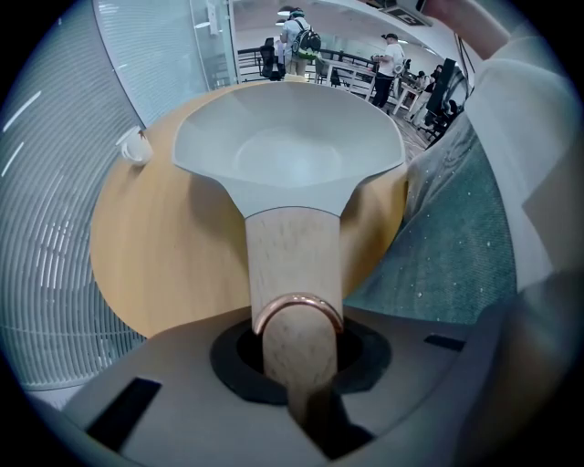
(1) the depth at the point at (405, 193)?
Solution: 201 mm
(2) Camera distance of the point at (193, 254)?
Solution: 154 mm
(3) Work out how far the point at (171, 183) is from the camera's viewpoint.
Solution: 201 mm
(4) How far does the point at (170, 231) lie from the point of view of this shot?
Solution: 166 mm
